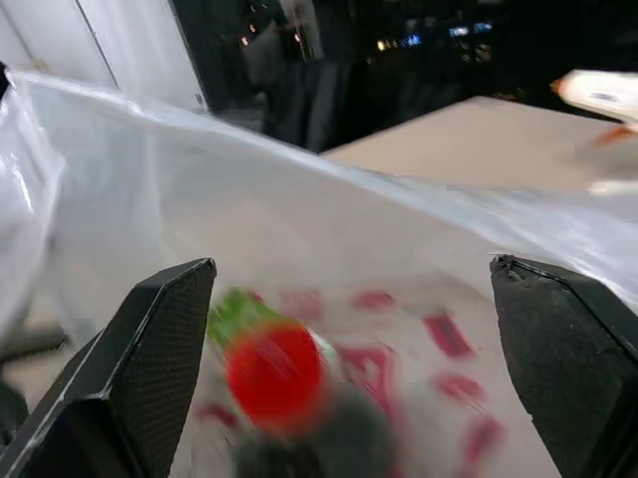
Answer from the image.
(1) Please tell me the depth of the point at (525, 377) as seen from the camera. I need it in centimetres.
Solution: Estimated at 8.1 centimetres.
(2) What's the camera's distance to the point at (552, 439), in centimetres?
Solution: Depth: 7.1 centimetres.
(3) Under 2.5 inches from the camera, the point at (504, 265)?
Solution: no
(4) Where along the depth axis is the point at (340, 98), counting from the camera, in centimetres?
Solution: Depth: 83.7 centimetres.
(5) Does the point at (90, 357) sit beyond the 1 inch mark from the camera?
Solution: yes
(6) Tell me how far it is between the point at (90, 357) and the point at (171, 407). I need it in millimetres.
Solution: approx 20 millimetres
